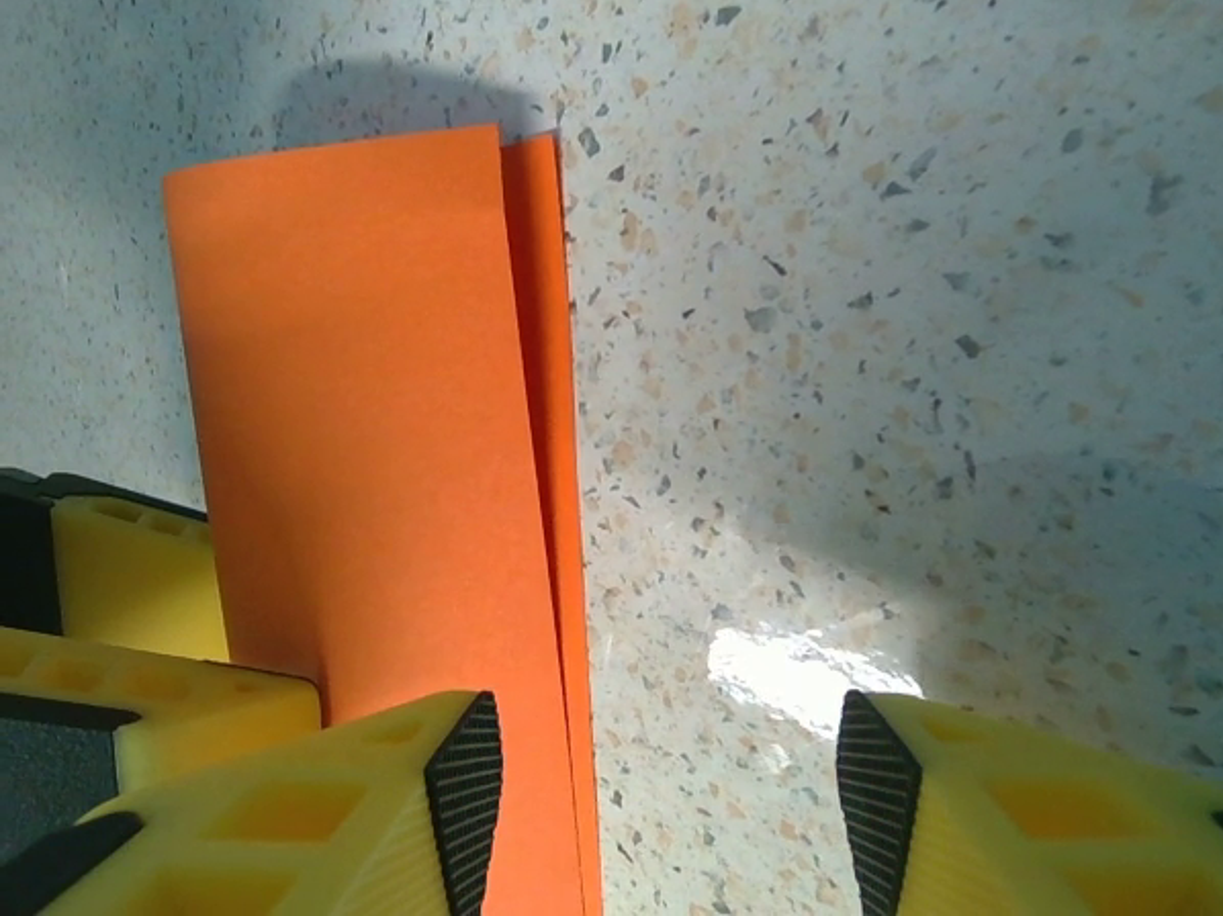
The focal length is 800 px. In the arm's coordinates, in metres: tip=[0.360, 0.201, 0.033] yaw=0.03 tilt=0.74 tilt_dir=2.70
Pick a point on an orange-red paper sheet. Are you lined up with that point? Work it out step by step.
Orange-red paper sheet: at (389, 491)
Where the gripper would land, going straight down: (782, 657)
Error right in the picture: about -0.074 m
Error up in the picture: about 0.017 m
Picture right, in the arm's axes = (cos(yaw), sin(yaw)) = (cos(0.03), sin(0.03)) = (1.000, 0.030)
Picture up, in the arm's axes = (-sin(yaw), cos(yaw)) = (-0.030, 1.000)
Move = error right * picture right + error up * picture up = -0.074 * (1.000, 0.030) + 0.017 * (-0.030, 1.000) = (-0.075, 0.015) m
Goal = tip + move = (0.360, 0.201) + (-0.075, 0.015) = (0.285, 0.216) m
Distance to move = sqrt((-0.075)^2 + 0.015^2) = 0.076 m
Lined up (within 0.02 m)? 0.076 >= 0.02, so no
